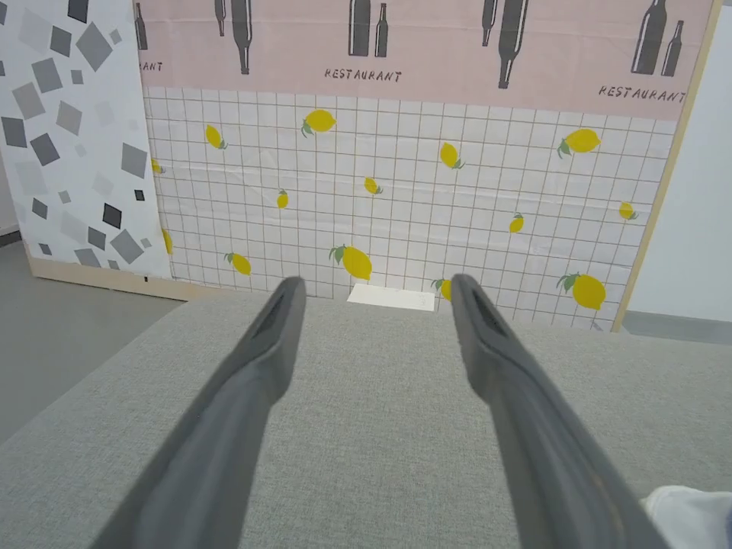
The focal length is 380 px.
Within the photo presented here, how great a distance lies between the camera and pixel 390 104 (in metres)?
0.83

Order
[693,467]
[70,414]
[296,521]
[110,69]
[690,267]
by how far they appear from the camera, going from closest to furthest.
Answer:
1. [296,521]
2. [693,467]
3. [70,414]
4. [110,69]
5. [690,267]

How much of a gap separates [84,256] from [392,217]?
1.02 metres

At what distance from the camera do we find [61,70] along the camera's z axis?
92.9cm

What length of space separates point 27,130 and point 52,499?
1.24 m

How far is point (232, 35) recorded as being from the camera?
824mm

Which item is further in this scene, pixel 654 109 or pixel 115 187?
pixel 115 187

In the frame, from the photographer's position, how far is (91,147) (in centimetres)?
100.8

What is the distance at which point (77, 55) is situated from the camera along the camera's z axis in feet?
2.97

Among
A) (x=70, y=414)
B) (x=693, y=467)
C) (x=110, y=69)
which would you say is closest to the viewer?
(x=693, y=467)

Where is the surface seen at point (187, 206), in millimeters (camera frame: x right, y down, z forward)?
(-503, -194, 1031)

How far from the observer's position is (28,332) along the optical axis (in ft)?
3.36

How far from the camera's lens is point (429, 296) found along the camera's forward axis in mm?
993

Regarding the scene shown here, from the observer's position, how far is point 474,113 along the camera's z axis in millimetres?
813

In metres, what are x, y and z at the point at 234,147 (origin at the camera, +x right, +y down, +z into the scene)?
(-0.337, -0.327, 0.936)

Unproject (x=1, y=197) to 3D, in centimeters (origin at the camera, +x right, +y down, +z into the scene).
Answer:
(-153.1, -32.3, 147.7)

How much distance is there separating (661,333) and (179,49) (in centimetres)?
155.8

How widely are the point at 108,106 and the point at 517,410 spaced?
1.23 meters

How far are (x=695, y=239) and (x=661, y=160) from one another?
0.38 metres

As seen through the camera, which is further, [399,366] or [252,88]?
[252,88]

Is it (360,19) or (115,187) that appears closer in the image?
(360,19)

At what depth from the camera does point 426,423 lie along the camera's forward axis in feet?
0.98

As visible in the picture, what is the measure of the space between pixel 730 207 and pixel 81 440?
1.41 m
